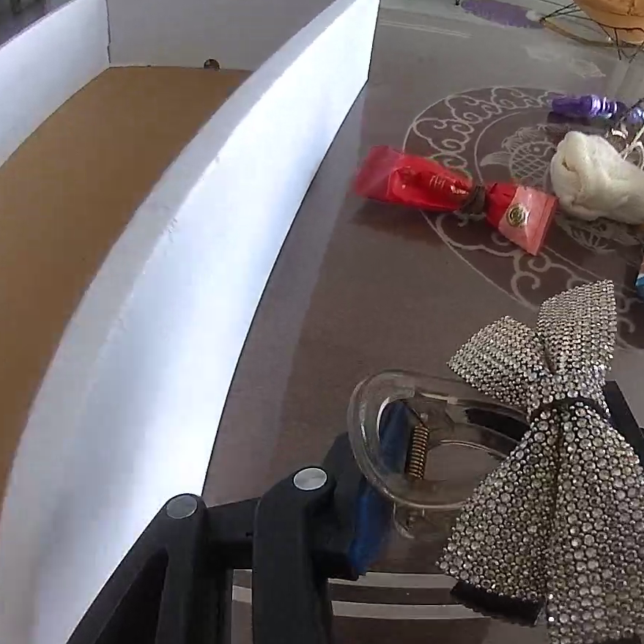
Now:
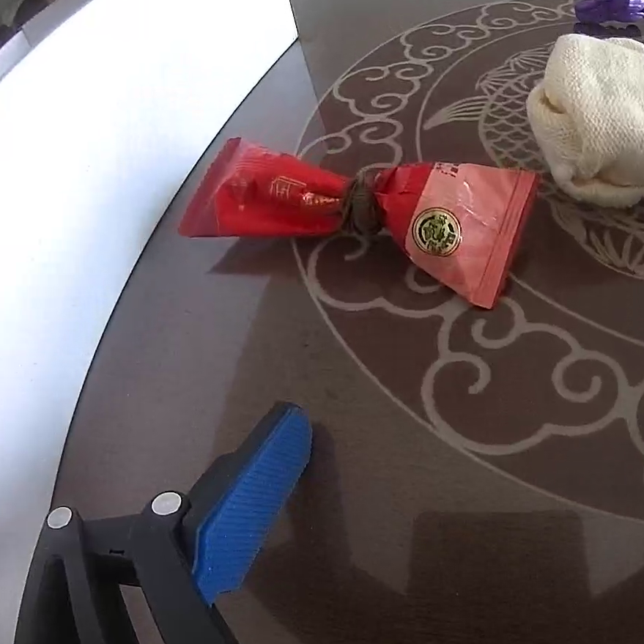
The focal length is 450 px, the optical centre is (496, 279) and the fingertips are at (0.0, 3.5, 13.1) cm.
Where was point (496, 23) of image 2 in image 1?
[503, 103]
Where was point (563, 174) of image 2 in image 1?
[567, 200]
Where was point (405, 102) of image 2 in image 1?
[463, 147]
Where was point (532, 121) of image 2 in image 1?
[553, 172]
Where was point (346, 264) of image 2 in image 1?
[457, 228]
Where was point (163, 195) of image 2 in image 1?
[313, 168]
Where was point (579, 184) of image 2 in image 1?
[573, 206]
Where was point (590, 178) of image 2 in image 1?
[579, 203]
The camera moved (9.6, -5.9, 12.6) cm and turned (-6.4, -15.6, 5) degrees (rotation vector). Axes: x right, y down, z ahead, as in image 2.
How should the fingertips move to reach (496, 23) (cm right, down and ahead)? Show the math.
Same point in image 1: (503, 103)
Lens distortion: noticeable, but triangulation still works here
With the camera's turn undone = (503, 103) rotated by (6.4, 15.6, -5) degrees = (613, 28)
Disparity in x = 613 - 496 = 117 px
Pixels from centre = 613 - 496 = 117 px
Depth = (focal length * move right - pixels from centre * move ahead) / disparity = (450 * 9.6 - 117 * 12.6) / 117 = (4320 - 1474.2) / 117 = 2845.8 / 117 = 24.3 cm
Right of the camera ≈ 0.0 cm
Down from the camera ≈ -15.6 cm
Offset = (right, down, depth) - fingertips = (0.0, -15.6, 24.3) - (0.0, 3.5, 13.1) = (0.0, -19.1, 11.2) cm
Would the fingertips close on that exact spot? no
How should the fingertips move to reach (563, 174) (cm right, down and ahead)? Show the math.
Same point in image 1: (567, 200)
Lens distortion: small
With the camera's turn undone = (567, 200) rotated by (6.4, 15.6, -5) degrees = (695, 125)
Disparity in x = 695 - 563 = 132 px
Pixels from centre = 695 - 496 = 199 px
Depth = (focal length * move right - pixels from centre * move ahead) / disparity = (450 * 9.6 - 199 * 12.6) / 132 = (4320 - 2507.4) / 132 = 1812.6 / 132 = 13.7 cm
Right of the camera = (x - centre x) * depth / focal length = (563 - 496) * 13.7 / 450 = 2.0 cm
Down from the camera = (y - centre y) * depth / focal length = (174 - 279) * 13.7 / 450 = -3.2 cm
Offset = (right, down, depth) - fingertips = (2.0, -3.2, 13.7) - (0.0, 3.5, 13.1) = (2.0, -6.7, 0.6) cm
Would the fingertips close on that exact spot? no
